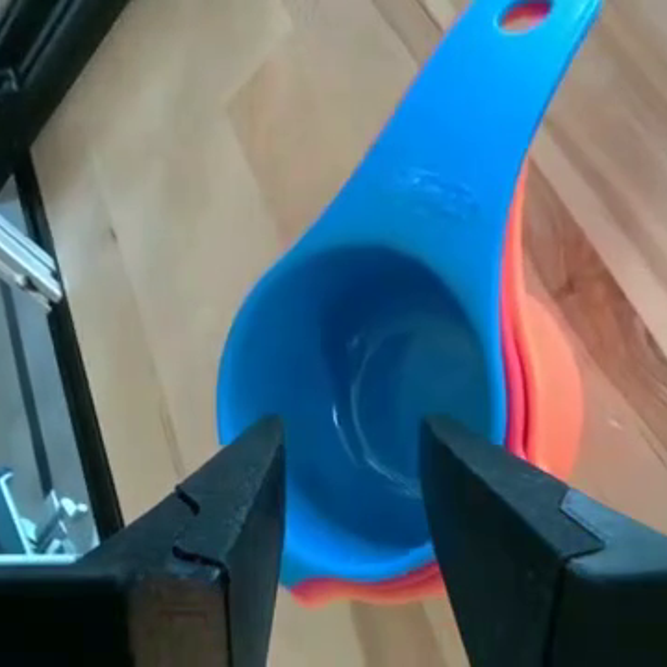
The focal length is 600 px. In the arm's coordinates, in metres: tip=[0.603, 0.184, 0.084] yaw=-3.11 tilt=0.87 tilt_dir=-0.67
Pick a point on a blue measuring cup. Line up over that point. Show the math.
Blue measuring cup: at (375, 397)
Going straight down, the gripper lands at: (527, 434)
Offset right in the image ≈ -0.023 m
Offset up in the image ≈ 0.010 m
Image right, in the arm's axes = (cos(yaw), sin(yaw)) = (cos(-3.11), sin(-3.11)) = (-1.000, -0.032)
Image up, in the arm's axes = (-sin(yaw), cos(yaw)) = (0.032, -1.000)
Move = offset right × image right + offset up × image up = -0.023 × (-1.000, -0.032) + 0.010 × (0.032, -1.000) = (0.023, -0.009) m
New position = tip + move = (0.603, 0.184) + (0.023, -0.009) = (0.626, 0.175) m
Distance to move = √(0.023² + (-0.009)²) = 0.025 m
Lined up already (within 0.02 m)? 0.025 ≥ 0.02, so no
